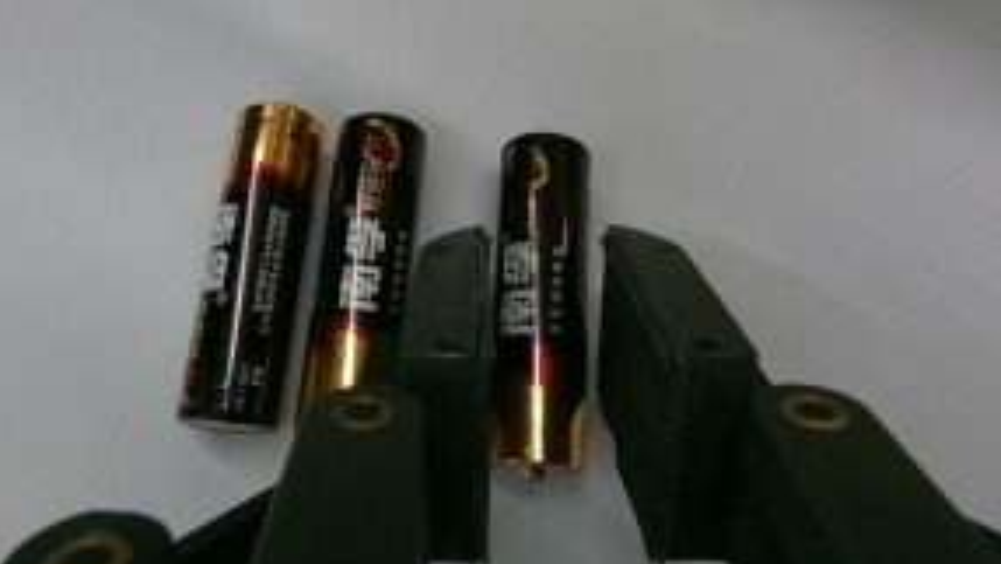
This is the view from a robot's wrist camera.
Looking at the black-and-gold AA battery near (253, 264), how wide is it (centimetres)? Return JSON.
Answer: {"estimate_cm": 1.3}
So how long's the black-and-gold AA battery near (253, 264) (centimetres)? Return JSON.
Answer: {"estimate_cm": 4.9}
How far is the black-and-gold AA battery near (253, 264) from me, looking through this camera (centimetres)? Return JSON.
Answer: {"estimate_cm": 10.9}
